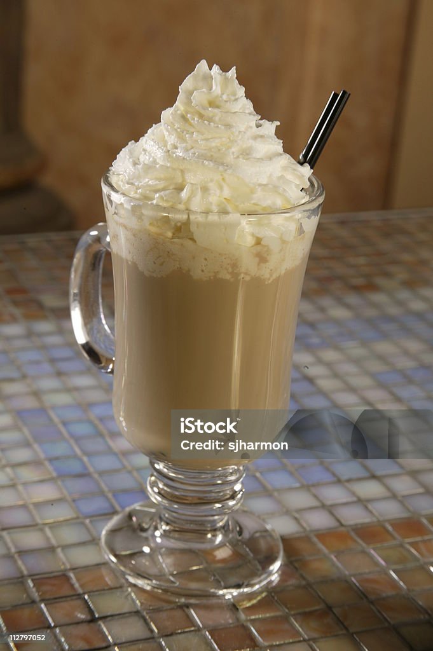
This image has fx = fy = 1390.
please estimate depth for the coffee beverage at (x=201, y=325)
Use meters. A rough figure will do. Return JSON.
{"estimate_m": 0.49}
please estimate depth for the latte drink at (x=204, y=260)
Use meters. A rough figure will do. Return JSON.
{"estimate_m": 0.47}
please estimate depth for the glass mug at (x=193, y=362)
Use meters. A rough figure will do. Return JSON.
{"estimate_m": 0.49}
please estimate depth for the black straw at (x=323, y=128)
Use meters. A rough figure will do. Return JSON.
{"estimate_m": 0.51}
